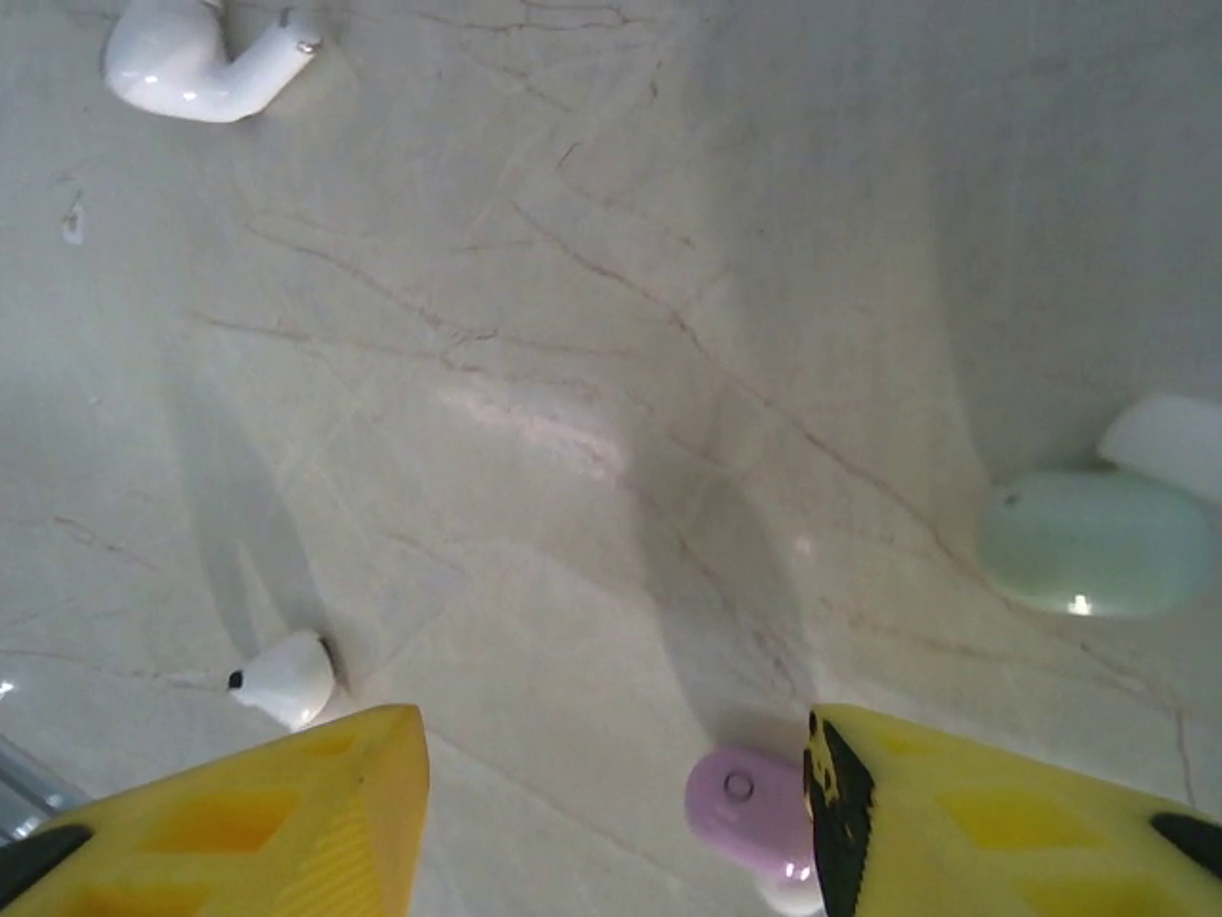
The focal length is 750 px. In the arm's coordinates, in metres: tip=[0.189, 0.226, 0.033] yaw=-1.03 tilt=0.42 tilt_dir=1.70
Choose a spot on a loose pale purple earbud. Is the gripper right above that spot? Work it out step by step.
Loose pale purple earbud: at (749, 803)
Spot straight below the gripper: (675, 644)
Error right in the picture: about 0.013 m
Error up in the picture: about -0.021 m
Picture right, in the arm's axes = (cos(yaw), sin(yaw)) = (cos(-1.03), sin(-1.03)) = (0.515, -0.857)
Picture up, in the arm's axes = (-sin(yaw), cos(yaw)) = (0.857, 0.515)
Move = error right * picture right + error up * picture up = 0.013 * (0.515, -0.857) + (-0.021) * (0.857, 0.515) = (-0.011, -0.022) m
Target = tip + move = (0.189, 0.226) + (-0.011, -0.022) = (0.178, 0.204) m
Distance to move = sqrt((-0.011)^2 + (-0.022)^2) = 0.025 m
Lined up (within 0.02 m)? 0.025 >= 0.02, so no
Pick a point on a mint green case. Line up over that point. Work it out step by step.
Mint green case: at (1104, 541)
Spot straight below the gripper: (675, 644)
Error right in the picture: about 0.050 m
Error up in the picture: about 0.031 m
Picture right, in the arm's axes = (cos(yaw), sin(yaw)) = (cos(-1.03), sin(-1.03)) = (0.515, -0.857)
Picture up, in the arm's axes = (-sin(yaw), cos(yaw)) = (0.857, 0.515)
Move = error right * picture right + error up * picture up = 0.050 * (0.515, -0.857) + 0.031 * (0.857, 0.515) = (0.052, -0.027) m
Target = tip + move = (0.189, 0.226) + (0.052, -0.027) = (0.241, 0.199) m
Distance to move = sqrt(0.052^2 + (-0.027)^2) = 0.059 m
Lined up before the move (within 0.02 m)? 0.059 >= 0.02, so no
